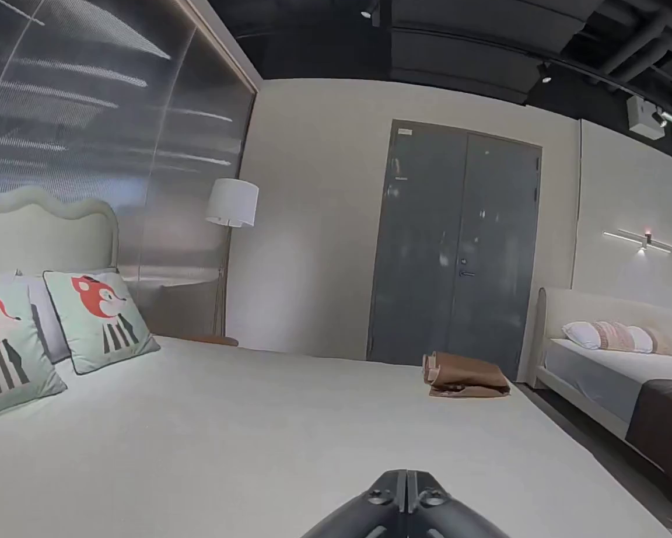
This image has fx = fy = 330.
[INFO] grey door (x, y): [455, 244]
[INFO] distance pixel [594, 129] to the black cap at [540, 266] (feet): not visible
